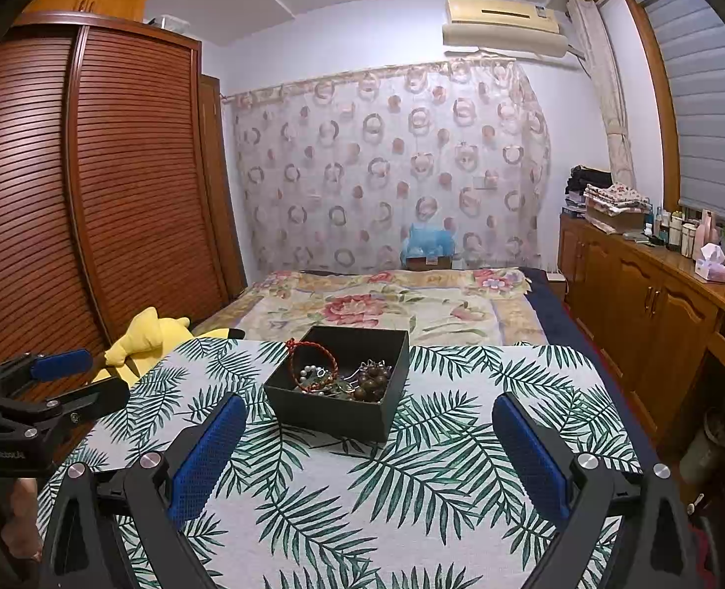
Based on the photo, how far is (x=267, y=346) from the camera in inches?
18.70

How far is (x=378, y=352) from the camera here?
37.7 centimetres

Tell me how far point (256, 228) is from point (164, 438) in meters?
2.244

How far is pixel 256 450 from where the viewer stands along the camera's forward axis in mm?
279

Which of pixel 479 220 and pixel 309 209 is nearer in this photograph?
pixel 479 220

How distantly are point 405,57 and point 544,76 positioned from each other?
1003 millimetres

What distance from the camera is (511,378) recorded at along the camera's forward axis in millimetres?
333

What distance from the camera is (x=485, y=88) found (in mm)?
1610

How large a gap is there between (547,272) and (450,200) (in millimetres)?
901

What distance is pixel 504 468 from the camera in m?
0.223

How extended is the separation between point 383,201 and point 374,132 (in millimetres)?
511

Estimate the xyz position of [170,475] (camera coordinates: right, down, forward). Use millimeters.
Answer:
(-55, 50, 62)

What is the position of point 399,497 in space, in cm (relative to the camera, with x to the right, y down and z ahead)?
(3.1, 17.2, 21.7)

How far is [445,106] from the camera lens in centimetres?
173.5

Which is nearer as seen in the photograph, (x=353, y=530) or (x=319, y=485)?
(x=353, y=530)

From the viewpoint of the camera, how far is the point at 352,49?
5.573ft

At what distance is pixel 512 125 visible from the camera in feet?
5.440

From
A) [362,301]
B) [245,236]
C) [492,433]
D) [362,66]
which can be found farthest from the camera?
[245,236]

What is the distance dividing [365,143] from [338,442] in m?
2.051

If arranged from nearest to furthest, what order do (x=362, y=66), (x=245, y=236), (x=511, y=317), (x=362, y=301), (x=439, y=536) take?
(x=439, y=536) < (x=511, y=317) < (x=362, y=301) < (x=362, y=66) < (x=245, y=236)

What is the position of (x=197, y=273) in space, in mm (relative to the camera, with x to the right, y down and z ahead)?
(-757, -106, 1258)

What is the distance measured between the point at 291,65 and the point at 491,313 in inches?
87.57

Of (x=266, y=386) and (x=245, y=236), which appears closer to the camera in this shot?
(x=266, y=386)
